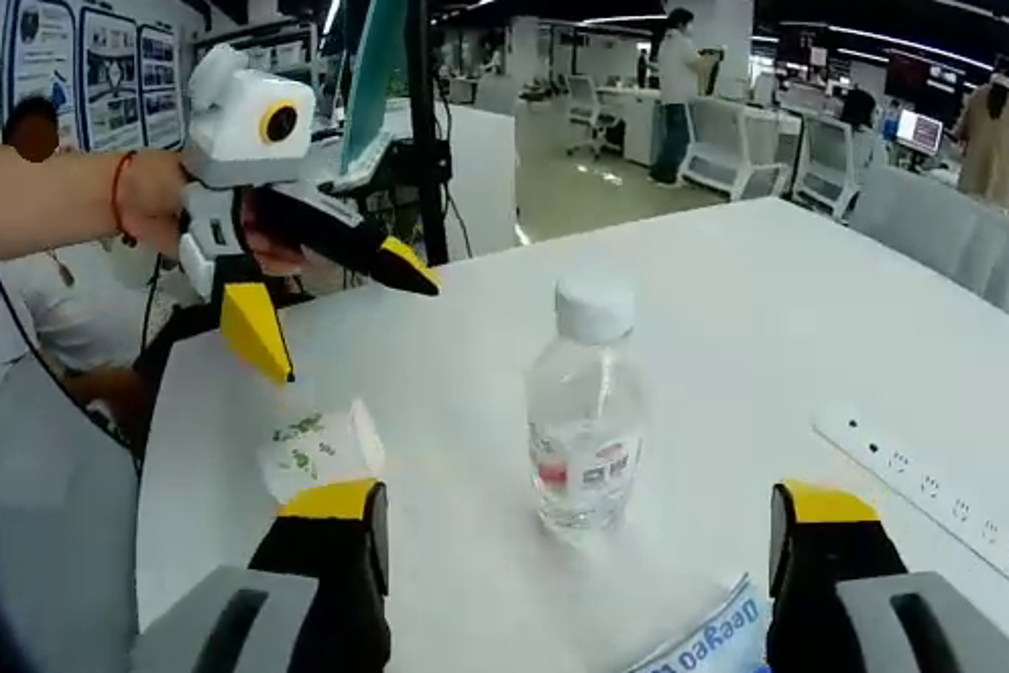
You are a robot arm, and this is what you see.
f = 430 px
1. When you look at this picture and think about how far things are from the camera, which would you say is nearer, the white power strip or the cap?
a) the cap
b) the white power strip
a
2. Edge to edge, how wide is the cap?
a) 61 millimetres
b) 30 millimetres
b
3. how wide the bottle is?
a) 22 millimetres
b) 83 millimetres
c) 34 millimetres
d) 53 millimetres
d
